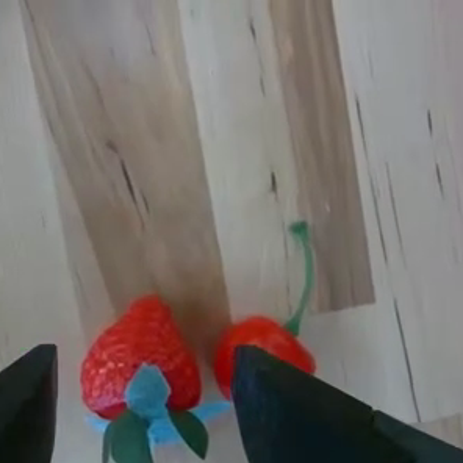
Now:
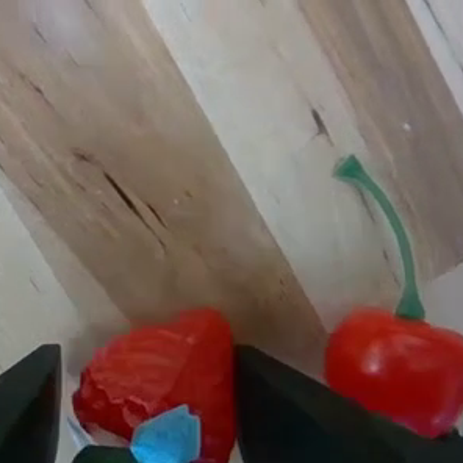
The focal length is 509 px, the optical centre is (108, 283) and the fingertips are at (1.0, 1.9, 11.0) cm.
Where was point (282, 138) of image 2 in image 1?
[247, 184]
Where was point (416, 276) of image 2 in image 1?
[305, 310]
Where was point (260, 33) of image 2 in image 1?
[255, 111]
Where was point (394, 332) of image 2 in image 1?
[273, 332]
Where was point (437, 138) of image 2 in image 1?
[343, 222]
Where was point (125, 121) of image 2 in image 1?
[148, 132]
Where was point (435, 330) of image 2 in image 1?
[298, 344]
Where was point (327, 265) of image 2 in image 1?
[248, 279]
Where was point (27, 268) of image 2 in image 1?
[43, 208]
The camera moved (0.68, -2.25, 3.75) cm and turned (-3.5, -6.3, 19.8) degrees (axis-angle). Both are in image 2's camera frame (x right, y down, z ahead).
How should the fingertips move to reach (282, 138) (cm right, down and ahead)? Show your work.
In image 1: (247, 184)
Lens distortion: small
Without the rotation = (247, 184) rotated by (3.5, 6.3, -19.8) degrees = (261, 95)
Disparity in y = 95 - 138 = -43 px
Pixels from centre = 95 - 283 = -188 px
Depth = (focal length * move down - pixels from centre * move ahead) / disparity = (509 * (-2.25) - (-188) * 3.75) / (-43) = (-1145.25 - (-705)) / (-43) = -440.25 / (-43) = 10.2 cm
Right of the camera = (x - centre x) * depth / focal length = (282 - 108) * 10.2 / 509 = 3.5 cm
Down from the camera = (y - centre y) * depth / focal length = (138 - 283) * 10.2 / 509 = -2.9 cm
From the fingertips = (right, down, depth) - fingertips = (3.5, -2.9, 10.2) - (1.0, 1.9, 11.0) = (2.5, -4.8, -0.8) cm
If I closed now, would that point be between the fingertips? no
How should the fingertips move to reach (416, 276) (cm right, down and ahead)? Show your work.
In image 1: (305, 310)
Lens distortion: small
Without the rotation = (305, 310) rotated by (3.5, 6.3, -19.8) degrees = (364, 198)
Disparity in y = 198 - 276 = -78 px
Pixels from centre = 198 - 283 = -85 px
Depth = (focal length * move down - pixels from centre * move ahead) / disparity = (509 * (-2.25) - (-85) * 3.75) / (-78) = (-1145.25 - (-318.75)) / (-78) = -826.5 / (-78) = 10.6 cm
Right of the camera = (x - centre x) * depth / focal length = (416 - 108) * 10.6 / 509 = 6.4 cm
Down from the camera = (y - centre y) * depth / focal length = (276 - 283) * 10.6 / 509 = -0.1 cm
From the fingertips = (right, down, depth) - fingertips = (6.4, -0.1, 10.6) - (1.0, 1.9, 11.0) = (5.4, -2.0, -0.4) cm
If I closed now, would that point be between the fingertips? no
